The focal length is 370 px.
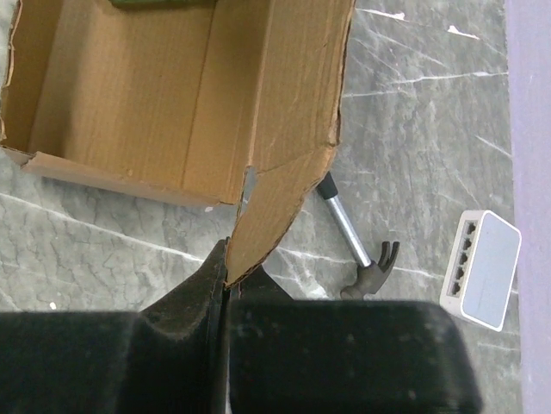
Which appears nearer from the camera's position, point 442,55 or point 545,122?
point 442,55

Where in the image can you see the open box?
(137, 96)

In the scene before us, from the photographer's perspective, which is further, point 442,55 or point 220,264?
point 442,55

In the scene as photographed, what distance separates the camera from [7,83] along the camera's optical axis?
17.7 cm

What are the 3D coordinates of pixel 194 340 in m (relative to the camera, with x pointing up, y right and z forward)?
(-0.018, -0.011, 0.050)

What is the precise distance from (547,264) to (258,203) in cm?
42.7

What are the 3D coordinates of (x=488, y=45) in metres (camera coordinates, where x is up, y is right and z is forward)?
(0.172, 0.226, 0.410)

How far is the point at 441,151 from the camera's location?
369mm

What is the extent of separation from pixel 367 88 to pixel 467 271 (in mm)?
190

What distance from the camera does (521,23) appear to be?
1.379 ft

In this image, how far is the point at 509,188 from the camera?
16.68 inches

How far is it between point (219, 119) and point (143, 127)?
1.82 inches

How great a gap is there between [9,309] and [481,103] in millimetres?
447

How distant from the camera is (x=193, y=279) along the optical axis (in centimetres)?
10.1

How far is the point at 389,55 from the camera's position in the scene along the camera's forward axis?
0.336 metres

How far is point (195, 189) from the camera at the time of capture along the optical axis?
0.752 ft

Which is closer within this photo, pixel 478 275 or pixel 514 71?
pixel 478 275

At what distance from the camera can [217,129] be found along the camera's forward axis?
0.747ft
